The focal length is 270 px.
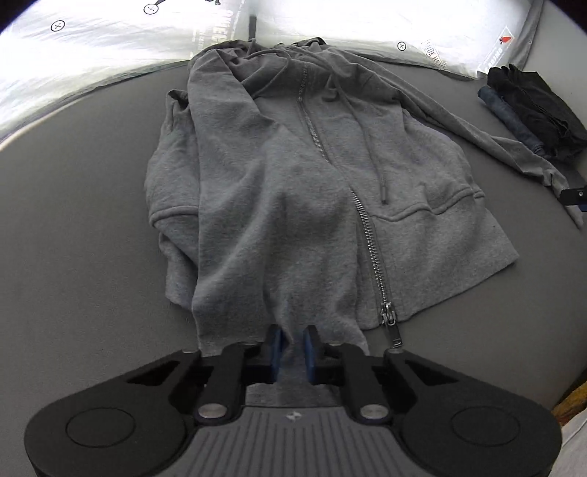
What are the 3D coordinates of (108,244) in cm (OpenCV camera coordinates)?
(-15.8, -1.9, 19.7)

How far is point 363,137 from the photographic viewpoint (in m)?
0.29

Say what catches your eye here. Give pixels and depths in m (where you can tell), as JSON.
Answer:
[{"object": "grey zip-up hoodie", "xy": [293, 176], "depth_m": 0.188}, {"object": "bright white sheet", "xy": [109, 55]}]

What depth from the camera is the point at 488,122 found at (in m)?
0.43

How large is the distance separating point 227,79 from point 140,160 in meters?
0.15

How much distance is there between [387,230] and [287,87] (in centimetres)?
24.9

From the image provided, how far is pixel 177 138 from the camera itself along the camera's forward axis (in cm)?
24.3

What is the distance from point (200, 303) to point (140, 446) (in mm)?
110

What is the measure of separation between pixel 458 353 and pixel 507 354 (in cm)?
6.5

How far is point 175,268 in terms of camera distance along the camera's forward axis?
17.9 centimetres

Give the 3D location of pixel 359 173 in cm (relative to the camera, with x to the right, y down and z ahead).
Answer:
(6.5, -9.2, 25.3)

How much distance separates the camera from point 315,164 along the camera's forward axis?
19.8cm

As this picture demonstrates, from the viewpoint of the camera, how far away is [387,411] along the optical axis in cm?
6.0

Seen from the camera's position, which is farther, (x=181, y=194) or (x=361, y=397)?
(x=181, y=194)

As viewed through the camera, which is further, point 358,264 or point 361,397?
point 358,264

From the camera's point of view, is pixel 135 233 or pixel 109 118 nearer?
pixel 135 233

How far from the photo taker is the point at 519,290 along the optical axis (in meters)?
0.21

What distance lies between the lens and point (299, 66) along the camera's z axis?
302 mm
